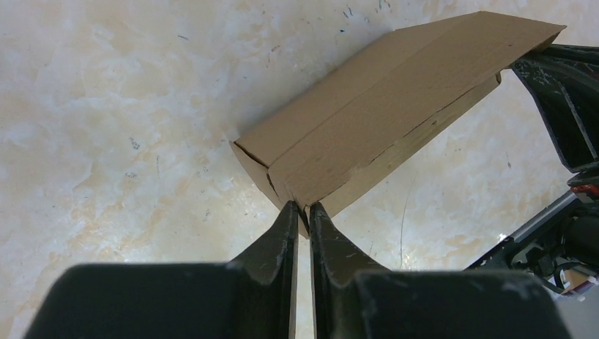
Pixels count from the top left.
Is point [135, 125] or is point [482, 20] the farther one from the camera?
Point [135, 125]

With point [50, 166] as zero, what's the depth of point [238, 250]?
~2.1 in

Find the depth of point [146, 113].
~9.7 in

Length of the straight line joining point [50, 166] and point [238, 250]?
~6.3 in

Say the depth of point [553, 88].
~7.1 in

